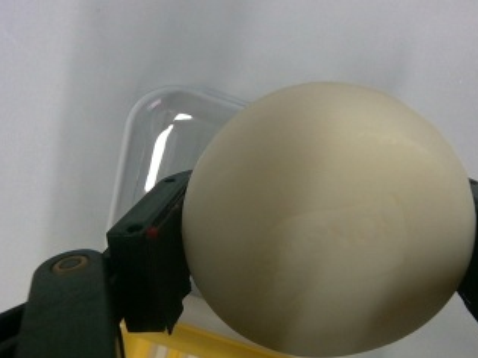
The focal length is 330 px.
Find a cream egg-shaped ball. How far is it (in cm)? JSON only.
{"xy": [328, 217], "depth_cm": 6.5}
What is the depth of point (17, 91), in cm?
15.1
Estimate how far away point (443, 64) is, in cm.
13.7
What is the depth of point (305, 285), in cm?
6.8
